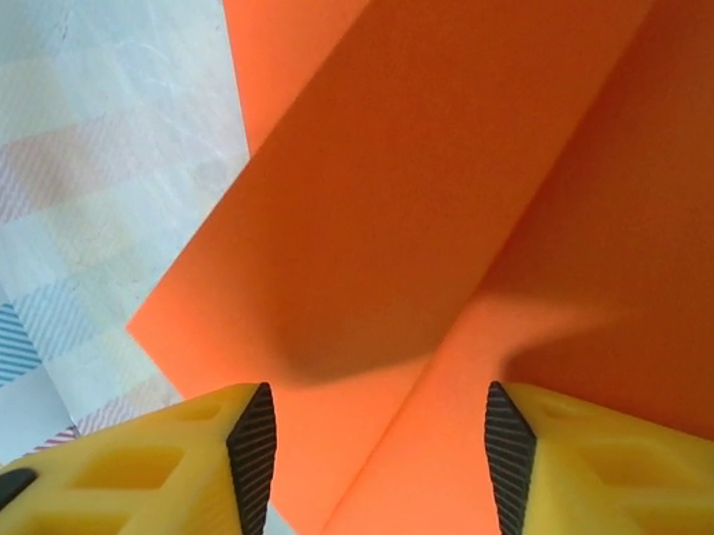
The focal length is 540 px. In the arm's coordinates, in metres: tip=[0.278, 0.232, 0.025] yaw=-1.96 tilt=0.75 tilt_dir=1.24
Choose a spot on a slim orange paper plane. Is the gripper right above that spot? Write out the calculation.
Slim orange paper plane: pixel (532, 168)
Spot straight below the gripper: (422, 372)
Offset right in the image ≈ 0.014 m
Offset up in the image ≈ 0.045 m
Image right, in the arm's axes = (cos(yaw), sin(yaw)) = (cos(-1.96), sin(-1.96)) = (-0.379, -0.925)
Image up, in the arm's axes = (-sin(yaw), cos(yaw)) = (0.925, -0.379)
Move = offset right * image right + offset up * image up = 0.014 * (-0.379, -0.925) + 0.045 * (0.925, -0.379) = (0.036, -0.030) m
Goal = tip + move = (0.278, 0.232) + (0.036, -0.030) = (0.314, 0.202) m
Distance to move = sqrt(0.036^2 + (-0.030)^2) = 0.047 m
Lined up (within 0.02 m)? 0.047 >= 0.02, so no
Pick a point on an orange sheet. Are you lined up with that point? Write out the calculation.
Orange sheet: pixel (655, 244)
Spot straight below the gripper: (422, 372)
Offset right in the image ≈ 0.031 m
Offset up in the image ≈ 0.040 m
Image right, in the arm's axes = (cos(yaw), sin(yaw)) = (cos(-1.96), sin(-1.96)) = (-0.379, -0.925)
Image up, in the arm's axes = (-sin(yaw), cos(yaw)) = (0.925, -0.379)
Move = offset right * image right + offset up * image up = 0.031 * (-0.379, -0.925) + 0.040 * (0.925, -0.379) = (0.025, -0.044) m
Goal = tip + move = (0.278, 0.232) + (0.025, -0.044) = (0.303, 0.188) m
Distance to move = sqrt(0.025^2 + (-0.044)^2) = 0.051 m
Lined up (within 0.02 m)? 0.051 >= 0.02, so no
